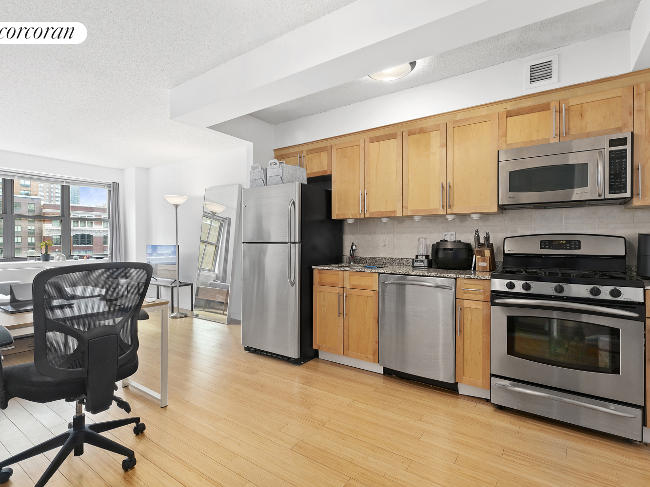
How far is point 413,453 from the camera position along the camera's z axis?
1.90 m

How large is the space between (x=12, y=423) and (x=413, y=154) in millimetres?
3658

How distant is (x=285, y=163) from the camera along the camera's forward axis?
380cm

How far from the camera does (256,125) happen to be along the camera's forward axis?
4.11m

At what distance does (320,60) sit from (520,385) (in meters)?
2.68

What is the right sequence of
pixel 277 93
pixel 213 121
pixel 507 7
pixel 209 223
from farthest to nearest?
pixel 209 223, pixel 213 121, pixel 277 93, pixel 507 7

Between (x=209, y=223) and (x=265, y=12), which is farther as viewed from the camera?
(x=209, y=223)

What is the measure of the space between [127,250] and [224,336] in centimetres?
403

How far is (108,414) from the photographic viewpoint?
2303mm

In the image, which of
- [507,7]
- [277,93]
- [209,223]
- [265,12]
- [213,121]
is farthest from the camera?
[209,223]

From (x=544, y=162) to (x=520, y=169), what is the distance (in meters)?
0.16

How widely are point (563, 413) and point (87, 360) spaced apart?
2.80 m

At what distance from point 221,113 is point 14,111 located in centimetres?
252

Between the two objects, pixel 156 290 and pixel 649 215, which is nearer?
pixel 649 215

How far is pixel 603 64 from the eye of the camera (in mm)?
2393

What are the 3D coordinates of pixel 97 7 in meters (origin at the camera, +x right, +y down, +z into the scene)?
(-1.45, -1.51, 2.14)

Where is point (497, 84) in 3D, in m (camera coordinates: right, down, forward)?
(1.46, -1.36, 2.80)

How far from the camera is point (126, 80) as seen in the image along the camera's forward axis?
3.08 meters

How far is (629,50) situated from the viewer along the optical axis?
7.58 ft

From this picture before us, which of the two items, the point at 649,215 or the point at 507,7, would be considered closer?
the point at 507,7

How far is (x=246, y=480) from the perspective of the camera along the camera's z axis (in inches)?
66.4

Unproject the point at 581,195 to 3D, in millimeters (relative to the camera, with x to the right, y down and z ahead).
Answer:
(1894, -358, 2422)

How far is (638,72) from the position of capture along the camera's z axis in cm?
229
